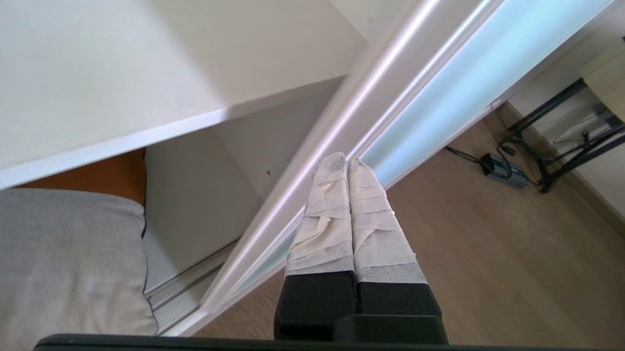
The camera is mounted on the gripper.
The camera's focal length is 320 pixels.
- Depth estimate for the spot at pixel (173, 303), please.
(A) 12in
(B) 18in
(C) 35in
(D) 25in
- D
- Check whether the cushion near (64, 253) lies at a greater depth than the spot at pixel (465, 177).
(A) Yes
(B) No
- B
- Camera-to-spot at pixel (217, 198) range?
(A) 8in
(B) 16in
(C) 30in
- C
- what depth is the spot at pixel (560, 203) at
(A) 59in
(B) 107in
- A
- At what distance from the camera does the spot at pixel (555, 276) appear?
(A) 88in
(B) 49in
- B
